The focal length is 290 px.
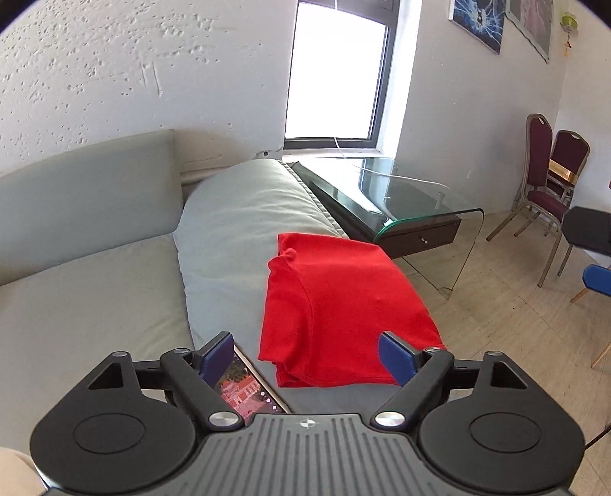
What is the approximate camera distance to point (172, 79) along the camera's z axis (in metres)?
0.566

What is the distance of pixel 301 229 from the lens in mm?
497

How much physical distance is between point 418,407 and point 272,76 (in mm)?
872

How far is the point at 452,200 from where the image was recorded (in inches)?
33.22

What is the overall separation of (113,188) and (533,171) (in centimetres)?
188.3

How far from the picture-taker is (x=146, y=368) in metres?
0.085

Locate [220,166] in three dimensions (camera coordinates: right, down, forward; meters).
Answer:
(-0.268, -0.304, 0.791)

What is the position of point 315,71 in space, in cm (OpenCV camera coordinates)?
(2.0, -69.6, 83.3)

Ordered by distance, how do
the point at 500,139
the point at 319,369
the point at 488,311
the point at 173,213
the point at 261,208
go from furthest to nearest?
the point at 500,139
the point at 488,311
the point at 173,213
the point at 261,208
the point at 319,369

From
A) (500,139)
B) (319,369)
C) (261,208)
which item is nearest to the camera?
(319,369)

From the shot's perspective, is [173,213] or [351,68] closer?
[173,213]

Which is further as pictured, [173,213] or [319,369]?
[173,213]

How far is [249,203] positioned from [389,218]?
13.62 inches

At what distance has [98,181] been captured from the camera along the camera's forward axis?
1.702ft

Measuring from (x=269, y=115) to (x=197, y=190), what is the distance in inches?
12.77

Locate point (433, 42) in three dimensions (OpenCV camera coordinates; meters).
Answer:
(0.513, -0.929, 0.813)

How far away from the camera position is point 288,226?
497mm

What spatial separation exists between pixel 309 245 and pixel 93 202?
53.7 centimetres

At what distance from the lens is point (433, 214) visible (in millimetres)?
742

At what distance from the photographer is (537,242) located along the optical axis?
1.588 metres

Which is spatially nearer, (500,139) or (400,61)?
(400,61)

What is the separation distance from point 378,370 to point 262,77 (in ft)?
2.607

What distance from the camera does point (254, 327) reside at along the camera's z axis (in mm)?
368
